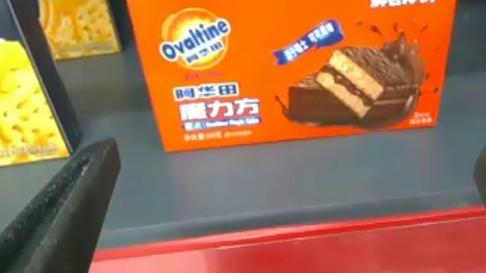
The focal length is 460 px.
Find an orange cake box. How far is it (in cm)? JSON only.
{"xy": [293, 46], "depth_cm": 24.9}
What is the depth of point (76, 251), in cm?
9.6
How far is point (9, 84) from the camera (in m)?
0.258
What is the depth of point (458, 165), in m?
0.258
